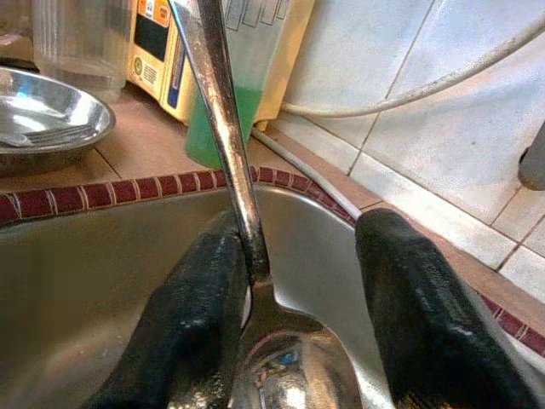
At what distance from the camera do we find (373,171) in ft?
1.302

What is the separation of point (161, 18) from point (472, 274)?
0.383 m

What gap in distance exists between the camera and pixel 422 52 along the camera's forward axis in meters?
0.347

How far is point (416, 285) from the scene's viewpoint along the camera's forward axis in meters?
0.064

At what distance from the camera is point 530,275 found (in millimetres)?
313

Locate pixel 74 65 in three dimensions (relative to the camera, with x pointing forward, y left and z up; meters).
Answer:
(0.346, 0.200, 0.138)

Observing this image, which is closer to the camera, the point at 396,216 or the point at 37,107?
the point at 396,216

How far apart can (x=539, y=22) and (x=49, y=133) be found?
0.374 meters

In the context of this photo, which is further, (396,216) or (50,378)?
(50,378)

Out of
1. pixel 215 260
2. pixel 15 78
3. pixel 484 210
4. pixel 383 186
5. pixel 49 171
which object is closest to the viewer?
pixel 215 260

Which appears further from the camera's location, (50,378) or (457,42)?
(457,42)

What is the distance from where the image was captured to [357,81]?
39.5 centimetres

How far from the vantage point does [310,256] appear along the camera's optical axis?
1.177 ft

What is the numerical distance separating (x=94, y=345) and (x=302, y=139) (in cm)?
32.6

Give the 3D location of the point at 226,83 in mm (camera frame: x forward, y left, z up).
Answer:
(77, 10, 26)

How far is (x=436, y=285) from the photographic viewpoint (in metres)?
0.062

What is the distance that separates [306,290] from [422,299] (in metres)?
0.315

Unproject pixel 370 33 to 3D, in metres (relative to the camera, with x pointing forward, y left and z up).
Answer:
(0.379, -0.111, 0.187)

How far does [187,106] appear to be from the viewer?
334 millimetres

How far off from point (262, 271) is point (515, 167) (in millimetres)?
320

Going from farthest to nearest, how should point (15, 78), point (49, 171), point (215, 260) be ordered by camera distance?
point (15, 78) → point (49, 171) → point (215, 260)

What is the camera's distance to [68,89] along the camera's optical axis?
29.9 cm

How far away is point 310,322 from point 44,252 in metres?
0.195
